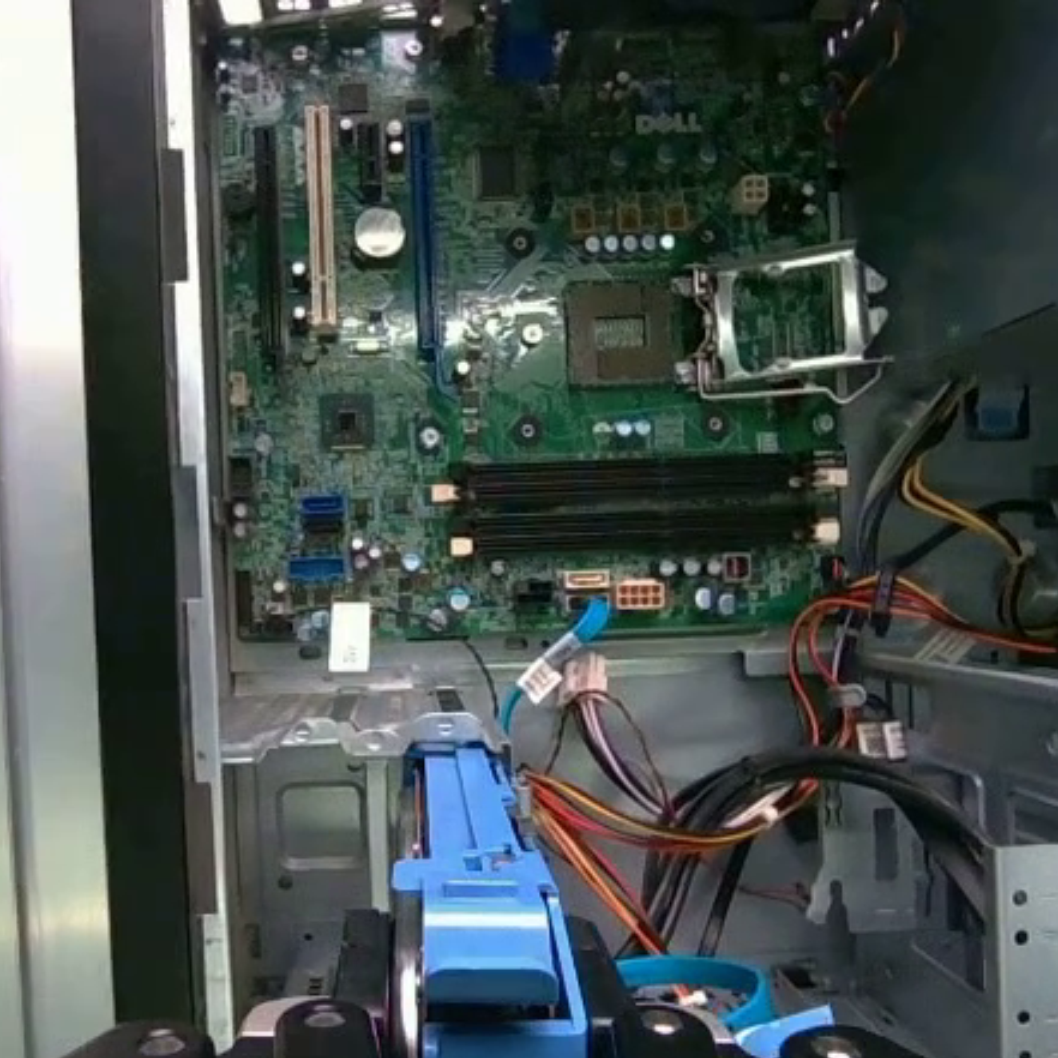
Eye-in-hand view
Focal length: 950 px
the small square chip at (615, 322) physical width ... 1.7 inches
